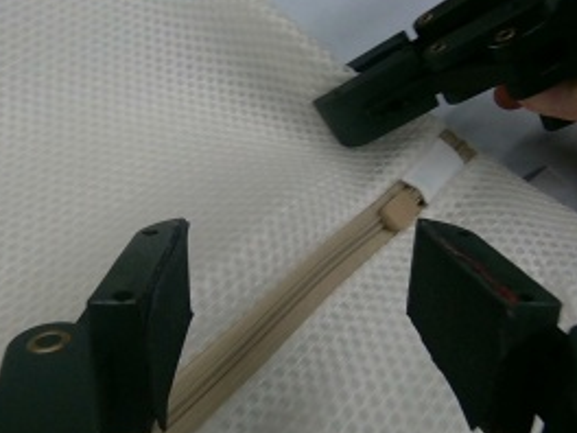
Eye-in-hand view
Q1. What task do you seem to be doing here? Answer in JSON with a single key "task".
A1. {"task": "working the zipper on a white mesh fabric item"}

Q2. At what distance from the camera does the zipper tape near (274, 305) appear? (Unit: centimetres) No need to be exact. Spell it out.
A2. Sixteen centimetres

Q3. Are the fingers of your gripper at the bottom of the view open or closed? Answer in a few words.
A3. Open, with a wide gap.

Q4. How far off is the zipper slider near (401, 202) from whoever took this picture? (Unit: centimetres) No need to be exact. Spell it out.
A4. Nineteen centimetres

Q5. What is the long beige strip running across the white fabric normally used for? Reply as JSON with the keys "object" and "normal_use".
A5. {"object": "zipper", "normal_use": "opening and closing a gap in fabric"}

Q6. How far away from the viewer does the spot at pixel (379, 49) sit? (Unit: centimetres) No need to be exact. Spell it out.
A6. Eighteen centimetres

